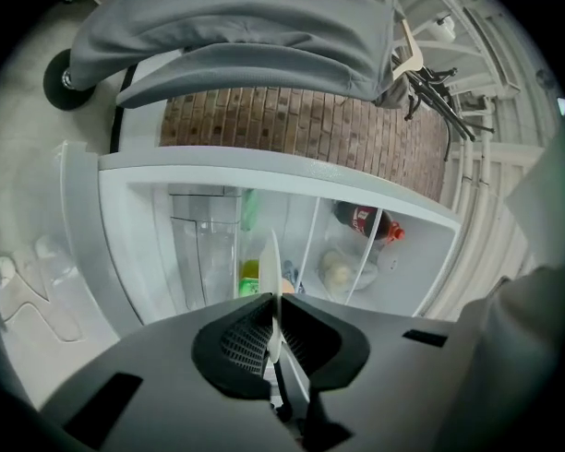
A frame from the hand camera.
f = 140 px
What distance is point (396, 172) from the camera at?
75.4 cm

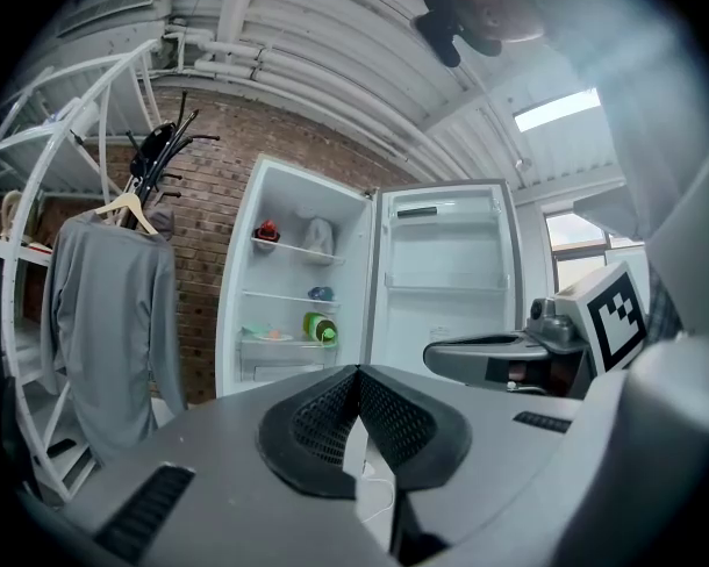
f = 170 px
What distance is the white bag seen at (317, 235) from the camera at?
82.2 cm

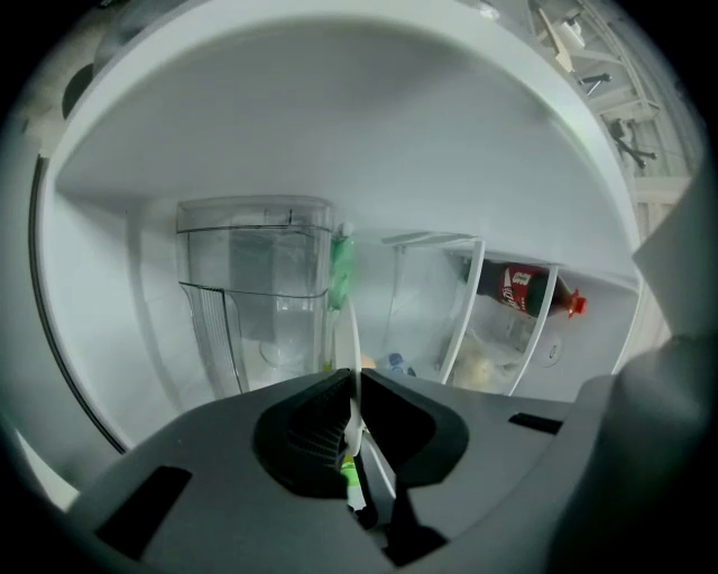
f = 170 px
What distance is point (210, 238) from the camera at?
10.2 cm

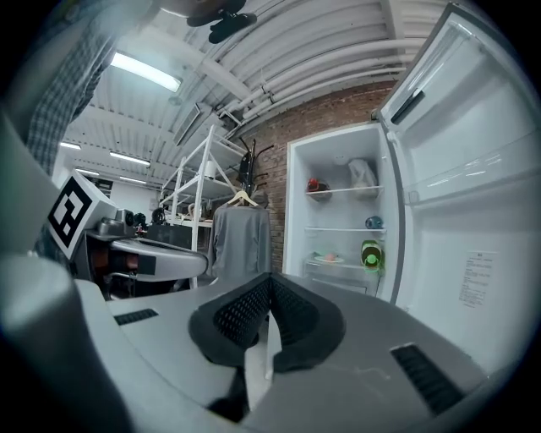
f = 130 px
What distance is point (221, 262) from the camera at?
86.1 cm

